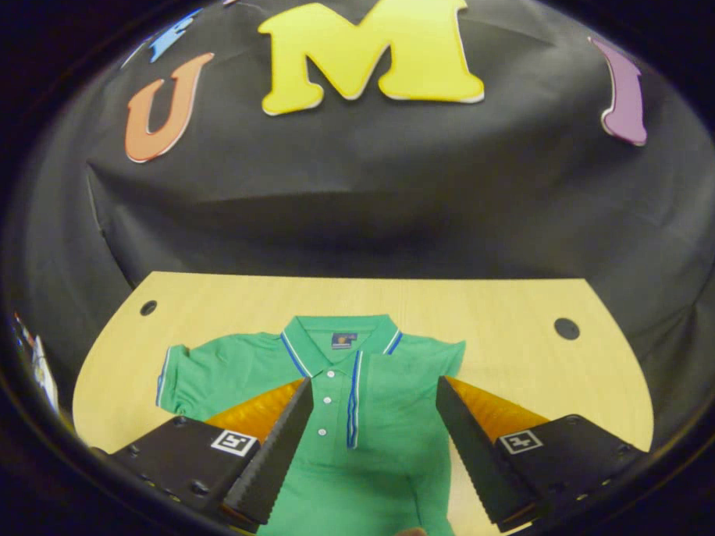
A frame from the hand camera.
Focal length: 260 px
Need the closer of pixel (439,119) and pixel (336,231) to the camera. -> pixel (439,119)
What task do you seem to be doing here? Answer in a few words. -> Folding or handling a garment
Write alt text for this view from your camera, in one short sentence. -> A two-fingered gripper hovers over a green polo shirt laid on a light wooden table.
Relative to the camera, is pixel (387,103) farther off than the green polo shirt near (373,425)? -> Yep.
Is pixel (396,441) in front of the wooden table near (514,307), as seen from the camera? -> Yep.
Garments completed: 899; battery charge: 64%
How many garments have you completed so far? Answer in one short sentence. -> I have completed 899 garments so far.
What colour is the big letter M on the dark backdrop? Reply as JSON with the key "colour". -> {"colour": "yellow"}
What's the as-the-crow-flies distance from pixel (514,424) to the green polo shirt near (373,425), in metres? Number only. -> 0.203
